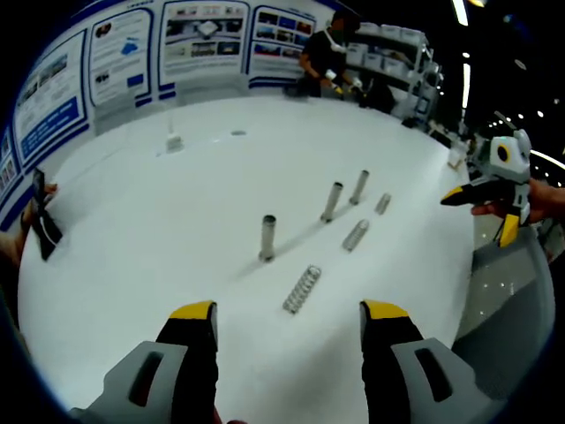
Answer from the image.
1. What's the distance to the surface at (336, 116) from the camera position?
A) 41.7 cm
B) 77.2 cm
B
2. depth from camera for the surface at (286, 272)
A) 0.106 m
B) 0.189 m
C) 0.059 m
B
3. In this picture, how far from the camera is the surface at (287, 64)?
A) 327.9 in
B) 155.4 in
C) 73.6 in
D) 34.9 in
C
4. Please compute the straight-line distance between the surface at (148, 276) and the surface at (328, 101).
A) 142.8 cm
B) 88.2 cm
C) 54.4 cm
A
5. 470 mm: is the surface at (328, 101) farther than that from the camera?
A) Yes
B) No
A
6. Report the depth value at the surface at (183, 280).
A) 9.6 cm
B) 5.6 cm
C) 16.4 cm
C
